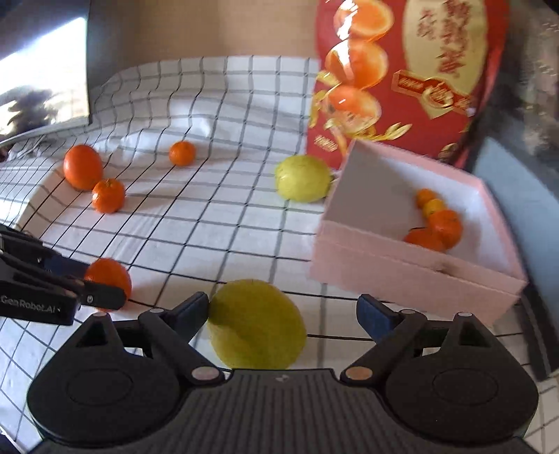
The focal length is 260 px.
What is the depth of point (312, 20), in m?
0.316
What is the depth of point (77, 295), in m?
0.116
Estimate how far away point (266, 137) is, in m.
0.405
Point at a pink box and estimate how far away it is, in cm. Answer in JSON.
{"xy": [362, 254], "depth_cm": 19.1}
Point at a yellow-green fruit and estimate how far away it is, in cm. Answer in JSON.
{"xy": [303, 178], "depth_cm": 28.4}
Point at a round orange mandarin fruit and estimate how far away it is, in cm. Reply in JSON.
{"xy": [82, 161], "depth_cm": 29.5}
